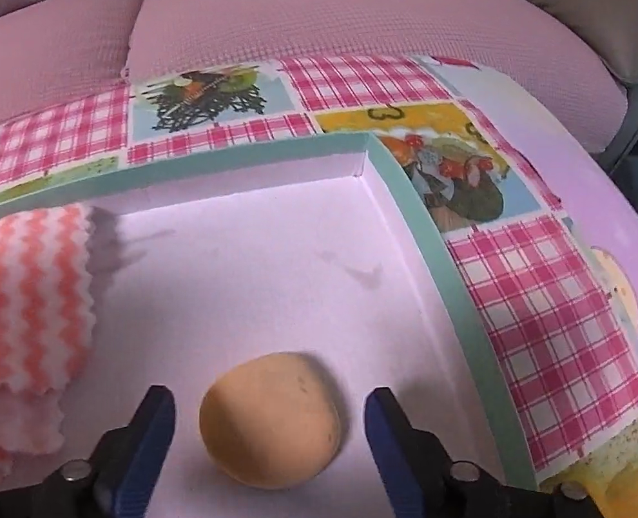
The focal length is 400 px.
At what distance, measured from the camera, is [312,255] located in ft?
0.63

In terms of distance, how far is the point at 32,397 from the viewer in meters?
0.12

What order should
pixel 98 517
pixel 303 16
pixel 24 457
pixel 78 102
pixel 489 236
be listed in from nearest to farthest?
pixel 98 517 < pixel 24 457 < pixel 489 236 < pixel 78 102 < pixel 303 16

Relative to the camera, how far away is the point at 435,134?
25.7 centimetres

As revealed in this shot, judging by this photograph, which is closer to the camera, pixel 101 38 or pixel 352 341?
pixel 352 341

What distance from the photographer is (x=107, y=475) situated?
2.46 inches

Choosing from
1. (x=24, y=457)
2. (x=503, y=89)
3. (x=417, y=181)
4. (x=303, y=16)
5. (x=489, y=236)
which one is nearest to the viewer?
(x=24, y=457)

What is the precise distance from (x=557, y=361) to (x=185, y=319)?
0.586 feet

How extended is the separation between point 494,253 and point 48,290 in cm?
22.3

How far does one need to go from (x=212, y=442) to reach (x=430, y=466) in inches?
3.18

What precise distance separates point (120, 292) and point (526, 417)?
0.647ft

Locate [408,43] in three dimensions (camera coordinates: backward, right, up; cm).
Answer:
(-37.7, 10.3, 23.3)

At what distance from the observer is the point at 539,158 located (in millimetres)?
256

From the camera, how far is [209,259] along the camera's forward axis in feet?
0.61

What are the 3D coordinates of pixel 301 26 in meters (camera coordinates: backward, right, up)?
(-0.379, -0.011, 0.255)

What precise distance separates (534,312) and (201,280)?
166mm

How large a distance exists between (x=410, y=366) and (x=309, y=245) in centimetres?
7.6

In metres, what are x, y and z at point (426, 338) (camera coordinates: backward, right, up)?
(-0.171, 0.049, -0.035)

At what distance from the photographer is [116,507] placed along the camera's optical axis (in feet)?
0.18

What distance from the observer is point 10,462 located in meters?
0.11

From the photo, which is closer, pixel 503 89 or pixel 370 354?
pixel 370 354

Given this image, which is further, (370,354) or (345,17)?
(345,17)

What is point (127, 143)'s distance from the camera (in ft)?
0.78
